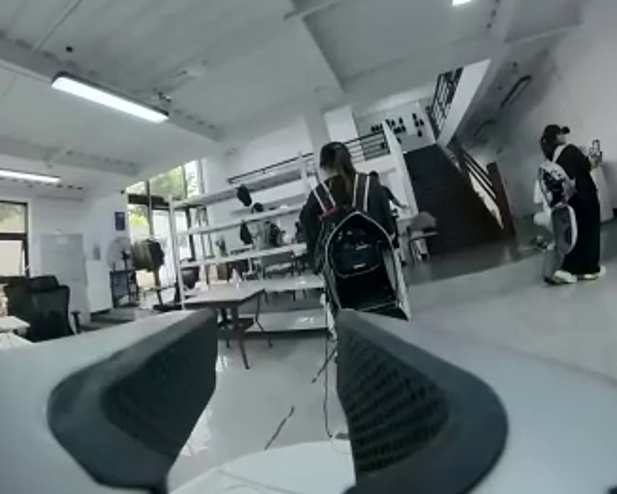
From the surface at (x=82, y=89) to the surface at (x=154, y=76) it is 0.85 m.
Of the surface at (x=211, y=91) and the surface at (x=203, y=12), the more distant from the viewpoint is the surface at (x=211, y=91).
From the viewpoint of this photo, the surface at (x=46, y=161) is 2.95 m away.
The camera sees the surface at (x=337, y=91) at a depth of 3.30 m.
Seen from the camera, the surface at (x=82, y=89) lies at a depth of 1.64 m.
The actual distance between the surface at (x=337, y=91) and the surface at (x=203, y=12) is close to 2.07 m.
